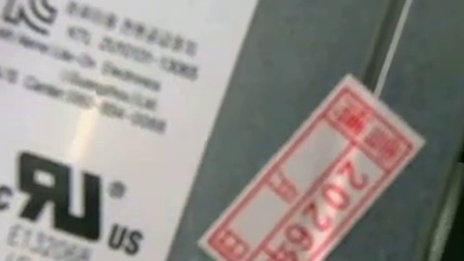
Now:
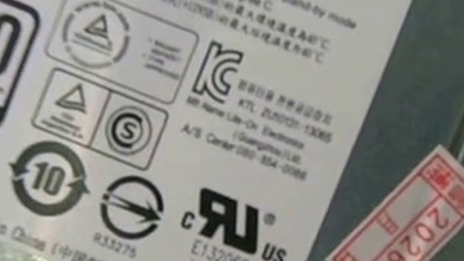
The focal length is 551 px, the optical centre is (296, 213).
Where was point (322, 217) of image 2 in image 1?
[191, 183]
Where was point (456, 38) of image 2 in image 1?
out of view
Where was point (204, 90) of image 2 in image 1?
[20, 18]
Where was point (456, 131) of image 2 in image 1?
[370, 56]
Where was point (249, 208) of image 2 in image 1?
[88, 177]
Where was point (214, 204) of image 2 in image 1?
[39, 174]
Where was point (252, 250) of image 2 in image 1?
[93, 235]
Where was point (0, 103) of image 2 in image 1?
out of view
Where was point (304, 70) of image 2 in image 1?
out of view
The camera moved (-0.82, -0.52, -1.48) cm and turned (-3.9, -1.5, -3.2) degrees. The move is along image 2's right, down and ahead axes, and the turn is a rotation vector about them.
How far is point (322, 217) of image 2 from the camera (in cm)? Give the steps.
Match in image 1: (191, 183)
Lens distortion: small
With the camera's turn undone = (191, 183) rotated by (3.9, 1.5, 3.2) degrees = (208, 140)
Disparity in x = 208 - 322 = -114 px
Pixels from centre = 208 - 296 = -88 px
Depth = (focal length * move right - pixels from centre * move ahead) / disparity = (551 * (-0.82) - (-88) * (-1.48)) / (-114) = (-451.82 - 130.24) / (-114) = -582.06 / (-114) = 5.1 cm
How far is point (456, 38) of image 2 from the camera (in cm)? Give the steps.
Match in image 1: out of view, so can't triangulate
Estimated depth: about 5.0 cm
